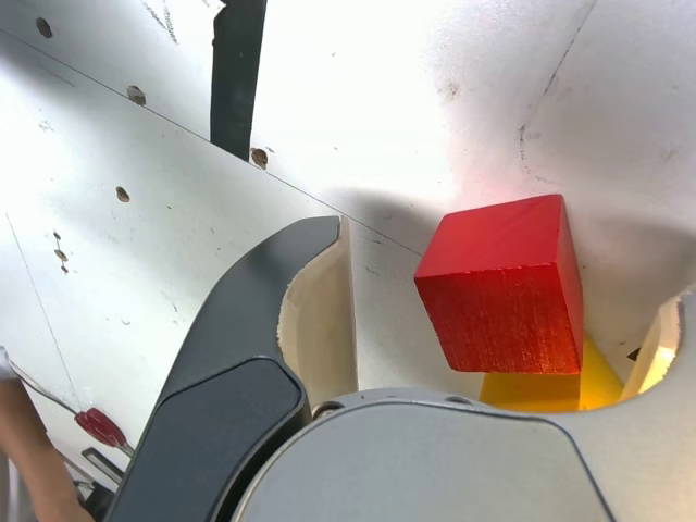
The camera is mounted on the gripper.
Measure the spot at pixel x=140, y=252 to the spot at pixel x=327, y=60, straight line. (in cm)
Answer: That's roughly 18cm.
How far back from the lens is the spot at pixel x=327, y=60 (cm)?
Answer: Estimated at 14cm.
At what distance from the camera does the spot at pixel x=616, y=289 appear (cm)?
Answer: The depth is 15cm.
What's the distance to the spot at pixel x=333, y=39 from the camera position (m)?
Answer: About 0.14m from the camera.
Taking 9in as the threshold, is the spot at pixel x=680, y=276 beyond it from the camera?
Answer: no
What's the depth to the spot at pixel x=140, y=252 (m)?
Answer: 0.26m or so.
